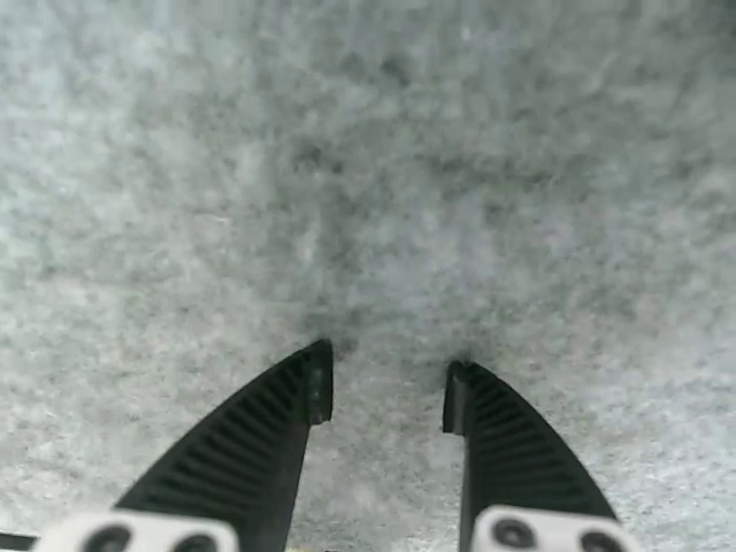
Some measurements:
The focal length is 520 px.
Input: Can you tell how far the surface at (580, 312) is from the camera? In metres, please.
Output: Somewhere near 0.106 m.
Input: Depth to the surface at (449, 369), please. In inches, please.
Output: I'd say 4.7 in.
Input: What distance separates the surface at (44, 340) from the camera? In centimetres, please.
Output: The depth is 12.2 cm.
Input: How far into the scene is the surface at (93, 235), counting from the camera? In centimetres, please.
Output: 10.1 cm or so.
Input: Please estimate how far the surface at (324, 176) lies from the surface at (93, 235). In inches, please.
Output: Close to 1.9 in.
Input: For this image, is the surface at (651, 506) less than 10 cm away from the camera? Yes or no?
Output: No.
